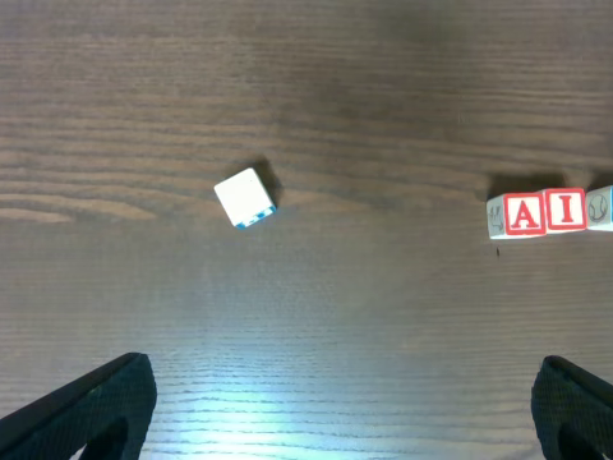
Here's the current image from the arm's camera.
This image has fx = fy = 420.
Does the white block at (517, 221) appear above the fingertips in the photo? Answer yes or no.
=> Yes.
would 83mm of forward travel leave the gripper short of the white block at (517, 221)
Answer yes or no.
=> Yes.
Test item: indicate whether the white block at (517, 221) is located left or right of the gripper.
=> Right.
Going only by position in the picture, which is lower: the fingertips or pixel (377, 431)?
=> Pixel (377, 431).
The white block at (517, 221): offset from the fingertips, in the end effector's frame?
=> 124mm right, 49mm down, 191mm forward.
